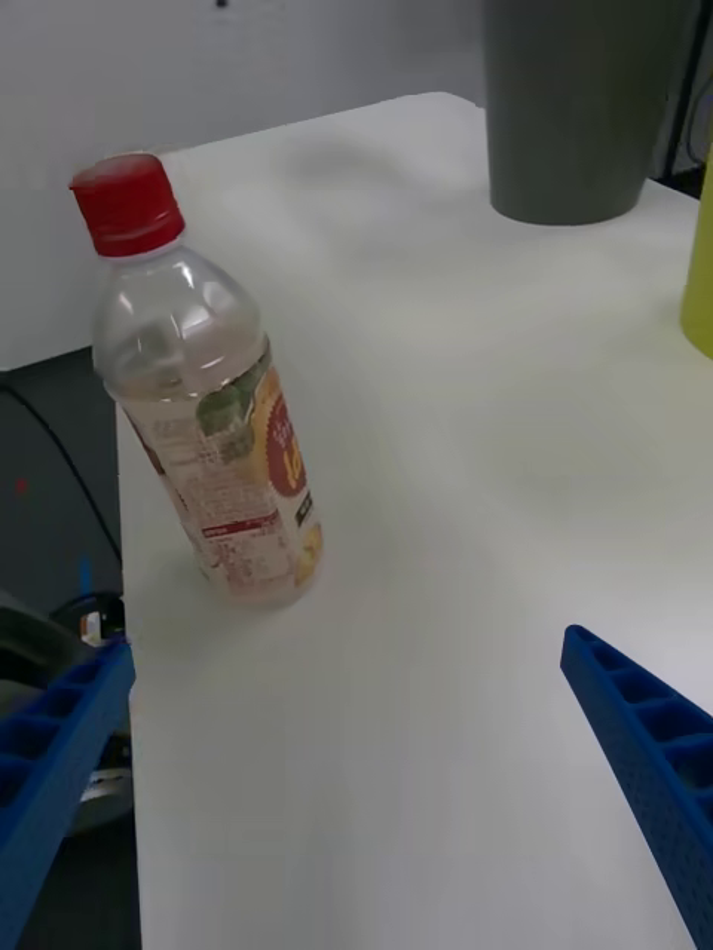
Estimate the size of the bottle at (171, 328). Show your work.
Actual size ≈ 20.7 cm
Endpoints: (87, 169), (307, 585)
Size in the image = √((307 − 87)² + (585 − 169)²) = 471 px
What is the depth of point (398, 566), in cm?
31.8
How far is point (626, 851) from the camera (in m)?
0.214
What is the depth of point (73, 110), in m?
1.557
